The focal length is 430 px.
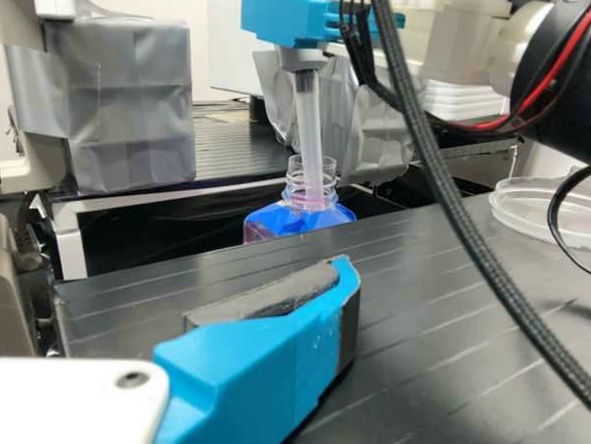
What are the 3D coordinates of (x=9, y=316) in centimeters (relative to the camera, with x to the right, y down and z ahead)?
(-19.5, 6.5, 29.5)

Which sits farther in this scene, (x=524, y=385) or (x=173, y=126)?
(x=173, y=126)

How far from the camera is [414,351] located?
16.4cm

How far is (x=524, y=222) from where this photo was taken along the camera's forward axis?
27.8cm

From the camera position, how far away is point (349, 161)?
0.383 m

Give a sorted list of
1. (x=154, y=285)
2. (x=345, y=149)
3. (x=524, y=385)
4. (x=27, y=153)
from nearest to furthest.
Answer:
(x=524, y=385), (x=154, y=285), (x=27, y=153), (x=345, y=149)

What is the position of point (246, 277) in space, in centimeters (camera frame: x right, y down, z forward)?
(-2.4, 2.7, 21.0)

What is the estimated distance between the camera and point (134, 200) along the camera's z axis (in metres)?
0.319

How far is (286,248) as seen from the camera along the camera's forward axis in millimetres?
242

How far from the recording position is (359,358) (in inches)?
6.22

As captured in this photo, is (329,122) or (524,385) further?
(329,122)

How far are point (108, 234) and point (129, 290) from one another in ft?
1.613

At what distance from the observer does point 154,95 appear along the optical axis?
0.298 m

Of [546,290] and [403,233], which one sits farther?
[403,233]

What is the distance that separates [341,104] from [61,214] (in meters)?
0.235

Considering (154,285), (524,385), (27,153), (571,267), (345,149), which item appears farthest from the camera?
(345,149)

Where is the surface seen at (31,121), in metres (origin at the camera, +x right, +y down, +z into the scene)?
(-0.163, -0.062, 0.268)

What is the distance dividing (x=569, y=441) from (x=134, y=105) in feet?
0.948

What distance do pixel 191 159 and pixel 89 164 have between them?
0.071 m

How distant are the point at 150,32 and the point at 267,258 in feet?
0.569

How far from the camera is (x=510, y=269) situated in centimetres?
23.3

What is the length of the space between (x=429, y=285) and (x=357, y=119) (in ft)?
0.653

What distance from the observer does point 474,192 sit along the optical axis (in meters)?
0.677
